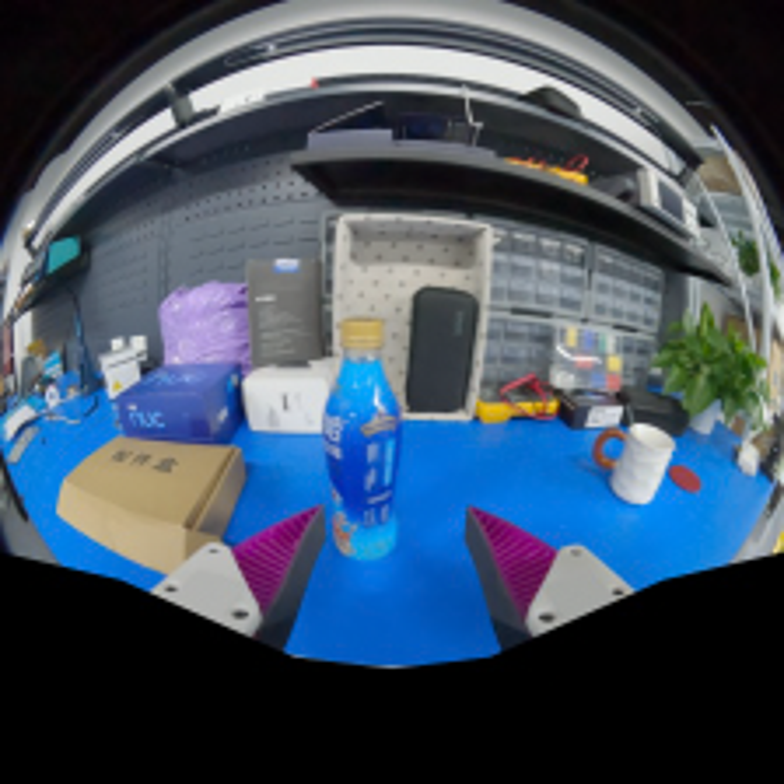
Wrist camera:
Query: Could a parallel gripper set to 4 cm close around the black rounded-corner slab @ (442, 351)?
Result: no
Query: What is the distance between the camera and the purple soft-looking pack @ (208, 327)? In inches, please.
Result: It's 20.1 in away.
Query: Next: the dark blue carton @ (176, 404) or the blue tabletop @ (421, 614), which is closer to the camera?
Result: The blue tabletop is the nearer one.
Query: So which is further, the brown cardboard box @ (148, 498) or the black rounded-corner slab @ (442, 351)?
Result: The black rounded-corner slab is farther.
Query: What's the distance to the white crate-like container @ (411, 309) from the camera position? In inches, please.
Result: The depth is 20.1 in.
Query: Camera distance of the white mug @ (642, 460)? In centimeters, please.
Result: Looks like 28.3 cm.
